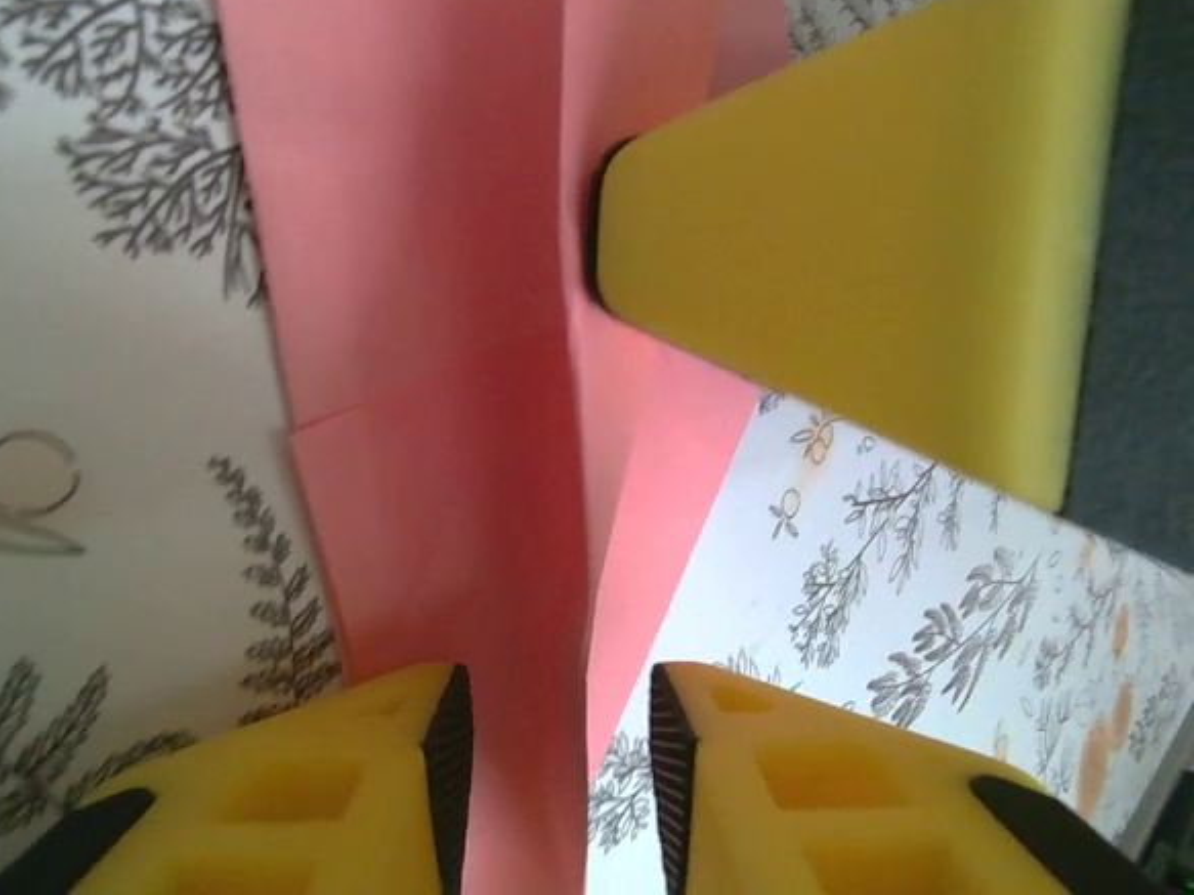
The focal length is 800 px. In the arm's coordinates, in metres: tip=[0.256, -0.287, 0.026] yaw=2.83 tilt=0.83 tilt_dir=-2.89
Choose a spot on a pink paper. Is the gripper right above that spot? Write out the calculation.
Pink paper: pixel (508, 455)
Going straight down, the gripper lands at: (545, 690)
Error right in the image ≈ -0.008 m
Error up in the image ≈ 0.029 m
Image right, in the arm's axes = (cos(yaw), sin(yaw)) = (cos(2.83), sin(2.83)) = (-0.952, 0.307)
Image up, in the arm's axes = (-sin(yaw), cos(yaw)) = (-0.307, -0.952)
Move = error right × image right + error up × image up = -0.008 × (-0.952, 0.307) + 0.029 × (-0.307, -0.952) = (-0.001, -0.030) m
Target = tip + move = (0.256, -0.287) + (-0.001, -0.030) = (0.255, -0.317) m
Distance to move = √((-0.001)² + (-0.030)²) = 0.030 m
Lined up (within 0.02 m)? 0.030 ≥ 0.02, so no
